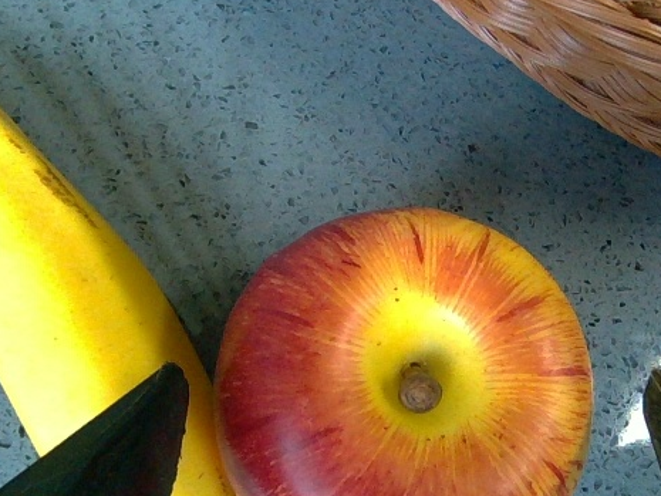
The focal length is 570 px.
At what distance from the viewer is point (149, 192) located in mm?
174

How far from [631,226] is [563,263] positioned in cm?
2.9

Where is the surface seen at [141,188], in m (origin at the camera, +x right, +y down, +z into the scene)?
(-0.057, -0.018, 0.175)

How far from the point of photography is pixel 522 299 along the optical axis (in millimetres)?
98

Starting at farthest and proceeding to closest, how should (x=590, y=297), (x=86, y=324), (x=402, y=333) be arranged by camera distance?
1. (x=590, y=297)
2. (x=86, y=324)
3. (x=402, y=333)

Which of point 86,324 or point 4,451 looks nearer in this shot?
point 86,324

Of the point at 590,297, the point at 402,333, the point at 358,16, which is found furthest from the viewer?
the point at 358,16

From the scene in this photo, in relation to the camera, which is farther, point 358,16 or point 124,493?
point 358,16

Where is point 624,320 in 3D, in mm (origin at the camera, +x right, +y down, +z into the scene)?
(91, 22, 170)

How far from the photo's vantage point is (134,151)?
17.9 cm

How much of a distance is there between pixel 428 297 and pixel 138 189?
110mm

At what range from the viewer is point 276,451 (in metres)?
0.090

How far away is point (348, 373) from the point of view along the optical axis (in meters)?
0.093

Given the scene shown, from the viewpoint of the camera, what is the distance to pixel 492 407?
0.304 ft

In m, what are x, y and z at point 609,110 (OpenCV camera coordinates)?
(0.089, -0.044, 0.176)

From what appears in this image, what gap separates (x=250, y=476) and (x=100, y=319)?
0.164 feet

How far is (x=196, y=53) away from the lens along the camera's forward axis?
0.193 m

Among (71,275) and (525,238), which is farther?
(525,238)

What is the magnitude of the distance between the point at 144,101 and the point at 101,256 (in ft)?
0.251

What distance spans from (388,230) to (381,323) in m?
0.017

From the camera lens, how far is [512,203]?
0.181 m

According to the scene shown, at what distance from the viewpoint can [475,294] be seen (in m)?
0.098

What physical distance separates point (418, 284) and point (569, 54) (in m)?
0.105
